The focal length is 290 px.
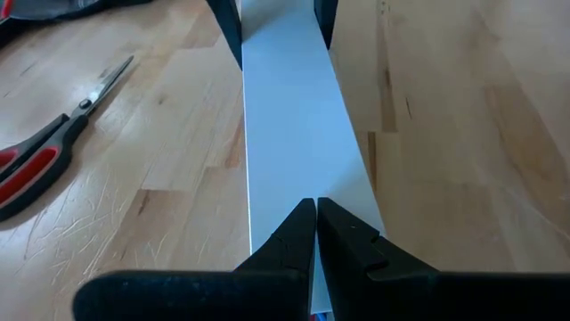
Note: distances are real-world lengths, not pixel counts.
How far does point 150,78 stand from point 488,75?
0.289m

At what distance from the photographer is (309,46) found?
16.2 cm

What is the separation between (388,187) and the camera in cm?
16.8

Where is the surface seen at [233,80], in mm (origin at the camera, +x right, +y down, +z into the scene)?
(-47, -73, 254)

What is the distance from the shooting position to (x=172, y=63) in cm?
28.9

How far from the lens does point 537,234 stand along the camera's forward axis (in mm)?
140

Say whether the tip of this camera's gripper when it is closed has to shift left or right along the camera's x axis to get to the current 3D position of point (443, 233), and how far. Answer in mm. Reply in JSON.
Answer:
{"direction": "right", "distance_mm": 70}

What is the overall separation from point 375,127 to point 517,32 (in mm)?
157

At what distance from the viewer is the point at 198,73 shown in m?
0.270

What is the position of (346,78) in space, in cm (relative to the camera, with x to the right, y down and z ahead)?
(4.8, -6.8, 23.2)

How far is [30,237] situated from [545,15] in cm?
42.5

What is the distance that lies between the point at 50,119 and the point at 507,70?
1.273 feet

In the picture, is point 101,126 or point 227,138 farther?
point 101,126

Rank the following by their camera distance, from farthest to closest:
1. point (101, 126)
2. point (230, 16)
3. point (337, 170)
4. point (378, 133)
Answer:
point (101, 126)
point (378, 133)
point (230, 16)
point (337, 170)

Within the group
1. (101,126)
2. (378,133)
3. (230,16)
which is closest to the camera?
(230,16)

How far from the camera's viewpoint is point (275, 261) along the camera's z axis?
6.1cm

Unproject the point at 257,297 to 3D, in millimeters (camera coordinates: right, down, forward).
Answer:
(-4, 16, 35)

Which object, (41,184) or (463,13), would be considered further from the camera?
(463,13)

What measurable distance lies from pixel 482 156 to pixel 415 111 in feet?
0.169

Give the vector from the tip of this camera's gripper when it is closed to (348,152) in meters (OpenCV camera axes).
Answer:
(0.015, -0.023, 0.010)

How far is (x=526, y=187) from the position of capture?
0.155m

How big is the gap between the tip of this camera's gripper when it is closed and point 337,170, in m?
0.020

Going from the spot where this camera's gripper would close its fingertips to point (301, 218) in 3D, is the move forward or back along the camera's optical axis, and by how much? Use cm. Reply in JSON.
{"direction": "back", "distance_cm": 2.3}

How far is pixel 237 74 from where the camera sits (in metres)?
0.259

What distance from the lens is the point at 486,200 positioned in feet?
0.504

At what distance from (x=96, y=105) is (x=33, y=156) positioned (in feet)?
0.224
